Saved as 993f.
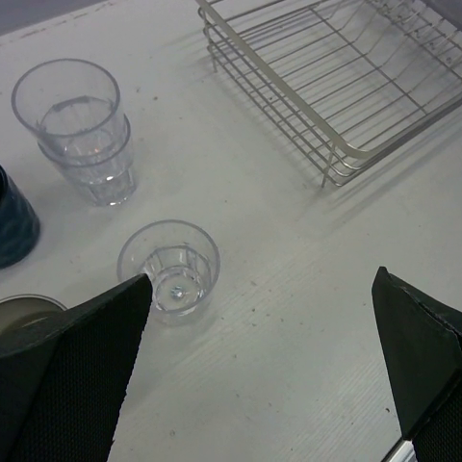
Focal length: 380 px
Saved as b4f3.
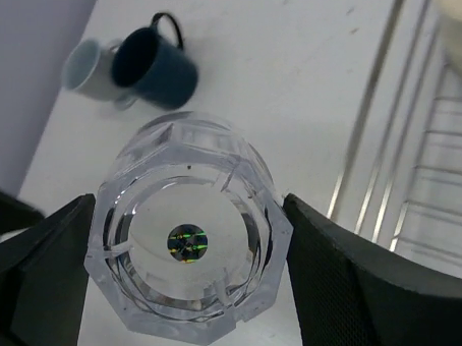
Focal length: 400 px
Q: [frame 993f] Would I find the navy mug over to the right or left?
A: left
